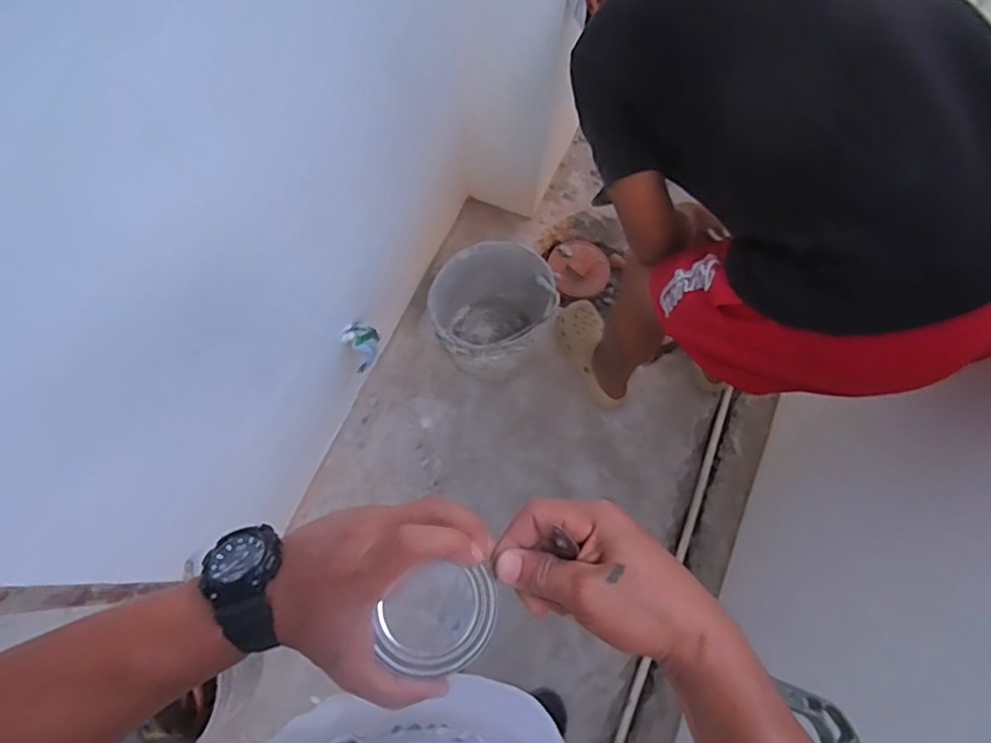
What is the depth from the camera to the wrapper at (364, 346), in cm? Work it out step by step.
Edges: (350, 323), (371, 366)
Physical size across the line of sight: about 10.1 cm
Apparent size = sqrt((371 - 350)^2 + (366 - 323)^2) = 48 px
Focal length: about 580 px
Distance from the camera = focal length * physical size / apparent size = 580 * 10.1 / 48 = 122.0 cm
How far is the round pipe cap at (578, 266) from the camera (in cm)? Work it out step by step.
Edges: (547, 262), (610, 262)
Physical size across the line of sight: about 17.6 cm
Apparent size = 610 - 547 = 63 px
Distance from the camera = focal length * physical size / apparent size = 580 * 17.6 / 63 = 162.0 cm
